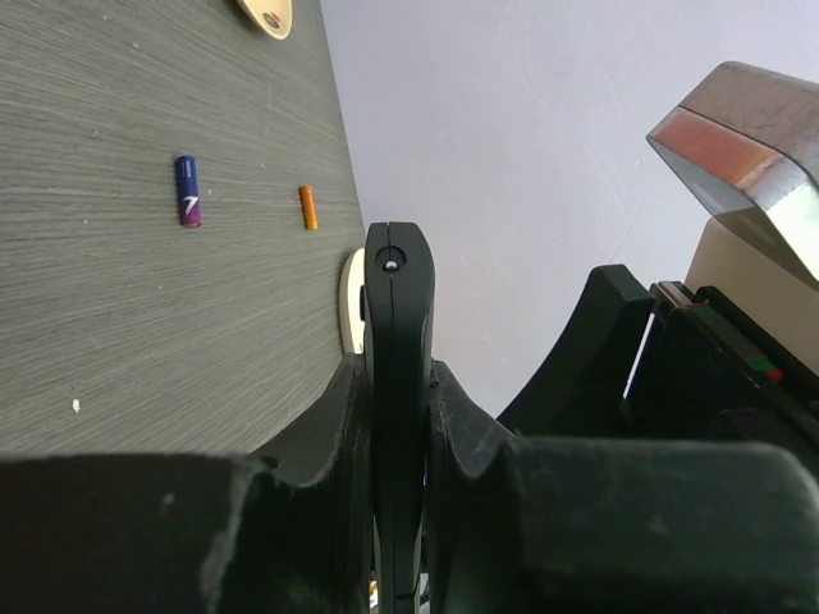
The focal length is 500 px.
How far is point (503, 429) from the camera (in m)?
0.093
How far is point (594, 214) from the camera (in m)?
0.691
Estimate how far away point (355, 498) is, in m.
0.071
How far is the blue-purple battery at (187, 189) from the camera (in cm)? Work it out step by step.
True size ≈ 4.4 cm
Opposite edges: (184, 156), (192, 227)
Size in pixels = sqrt((192 - 184)^2 + (227 - 156)^2) = 71 px
Depth = focal length * true size / size in pixels = 500 * 4.4 / 71 = 31.0 cm
